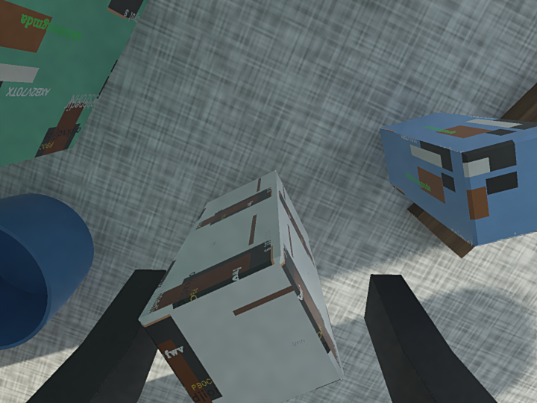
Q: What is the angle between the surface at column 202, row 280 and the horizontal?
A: 90 deg
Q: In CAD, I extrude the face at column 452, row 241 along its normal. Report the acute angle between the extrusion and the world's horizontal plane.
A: 90 deg
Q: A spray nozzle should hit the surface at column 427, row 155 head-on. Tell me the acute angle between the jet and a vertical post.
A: 90 deg
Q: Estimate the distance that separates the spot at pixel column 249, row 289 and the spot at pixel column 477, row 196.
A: 5.9 cm
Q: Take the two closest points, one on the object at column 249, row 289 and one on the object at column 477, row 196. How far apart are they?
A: 4.1 cm
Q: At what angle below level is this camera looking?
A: 74 deg
